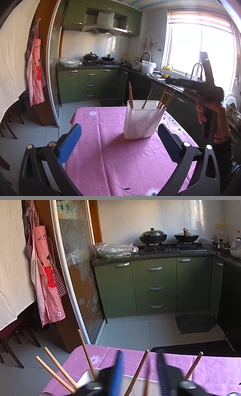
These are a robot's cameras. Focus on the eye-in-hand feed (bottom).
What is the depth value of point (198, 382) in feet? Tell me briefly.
It's about 1.0 ft away.

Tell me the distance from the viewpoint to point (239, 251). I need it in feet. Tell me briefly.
Roughly 3.5 ft from the viewpoint.

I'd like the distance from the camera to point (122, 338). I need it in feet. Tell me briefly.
5.6 ft or so.

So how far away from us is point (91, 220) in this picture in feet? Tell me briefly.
Point (91, 220) sits about 5.8 ft away.

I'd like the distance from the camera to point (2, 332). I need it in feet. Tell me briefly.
About 4.3 ft from the camera.

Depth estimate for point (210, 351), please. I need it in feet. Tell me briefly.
4.0 ft from the camera.

